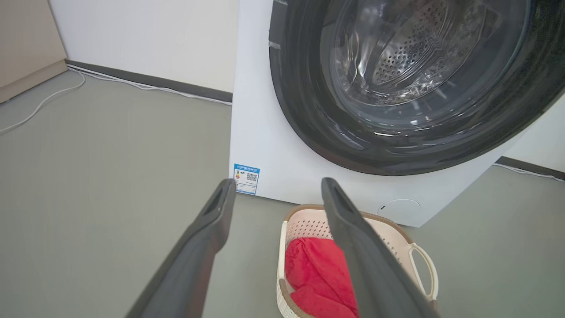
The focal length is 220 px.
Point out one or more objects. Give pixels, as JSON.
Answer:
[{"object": "basket", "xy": [309, 225]}]

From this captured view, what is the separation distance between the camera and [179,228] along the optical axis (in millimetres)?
483

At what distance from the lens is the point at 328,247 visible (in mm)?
471
